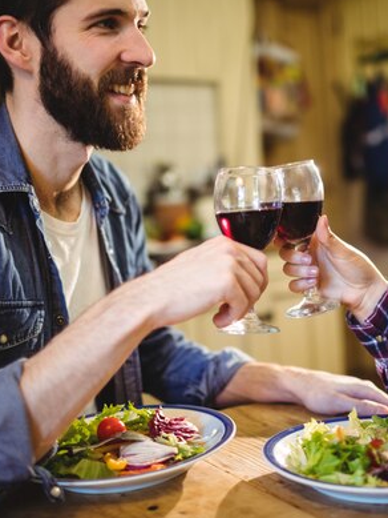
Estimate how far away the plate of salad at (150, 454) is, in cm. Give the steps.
Opposite edges: (54, 453), (227, 442)
True size ~ 26.1 cm
Size in pixels = sqrt((227 - 54)**2 + (453 - 442)**2) = 173 px
Focal length ~ 770 px
Depth = focal length * true size / size in pixels = 770 * 26.1 / 173 = 116.2 cm
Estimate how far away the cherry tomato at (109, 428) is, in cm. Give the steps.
Opposite edges: (96, 433), (125, 425)
True size ~ 4.6 cm
Size in pixels = sqrt((125 - 96)**2 + (433 - 425)**2) = 30 px
Depth = focal length * true size / size in pixels = 770 * 4.6 / 30 = 118.1 cm
